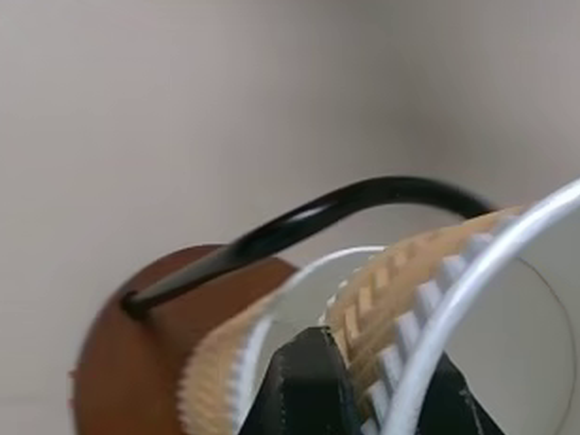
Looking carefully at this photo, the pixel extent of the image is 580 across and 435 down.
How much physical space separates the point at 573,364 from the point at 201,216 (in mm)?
170

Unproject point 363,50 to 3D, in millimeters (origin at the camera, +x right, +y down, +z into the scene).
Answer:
(32, -72, 328)

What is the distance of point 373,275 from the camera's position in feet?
0.31

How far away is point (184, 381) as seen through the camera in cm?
24.9

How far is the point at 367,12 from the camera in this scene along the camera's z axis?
1.096 ft

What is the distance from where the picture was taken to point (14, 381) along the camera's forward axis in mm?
239

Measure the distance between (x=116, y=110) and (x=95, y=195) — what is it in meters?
0.03

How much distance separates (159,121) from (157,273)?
0.06 m

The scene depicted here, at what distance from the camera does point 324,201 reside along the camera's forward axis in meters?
0.15

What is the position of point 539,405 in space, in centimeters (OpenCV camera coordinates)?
(4.5, 3.4, 13.3)

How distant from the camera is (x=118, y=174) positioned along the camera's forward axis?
0.879 ft

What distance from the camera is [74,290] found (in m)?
0.25

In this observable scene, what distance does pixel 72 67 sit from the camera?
0.883 feet

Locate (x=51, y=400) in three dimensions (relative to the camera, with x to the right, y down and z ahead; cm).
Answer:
(-7.9, 6.1, 24.3)

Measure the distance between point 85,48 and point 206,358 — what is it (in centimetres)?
12.3

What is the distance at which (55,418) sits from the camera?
0.794 ft
